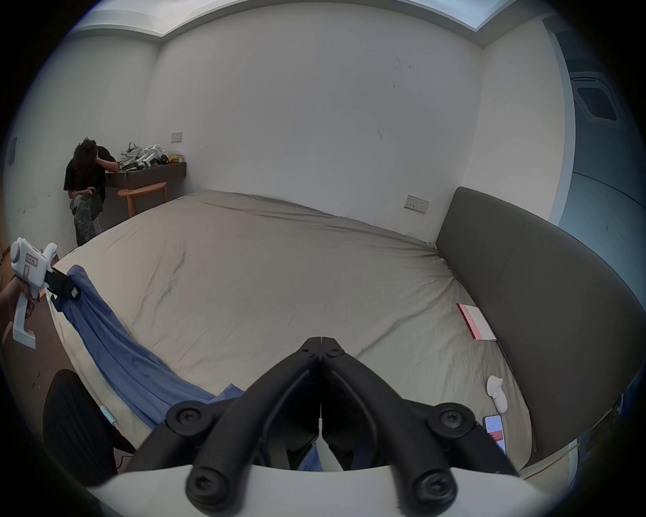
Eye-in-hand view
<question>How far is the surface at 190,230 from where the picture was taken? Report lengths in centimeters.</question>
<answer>~78.1 cm</answer>
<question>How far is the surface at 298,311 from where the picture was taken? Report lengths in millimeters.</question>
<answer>~525 mm</answer>
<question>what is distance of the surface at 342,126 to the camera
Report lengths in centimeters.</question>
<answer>~107.1 cm</answer>
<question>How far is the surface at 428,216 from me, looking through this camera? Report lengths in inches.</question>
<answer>~49.2 in</answer>
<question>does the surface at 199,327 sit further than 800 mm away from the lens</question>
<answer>no</answer>
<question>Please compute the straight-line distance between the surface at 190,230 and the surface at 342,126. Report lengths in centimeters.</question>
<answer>~111.1 cm</answer>
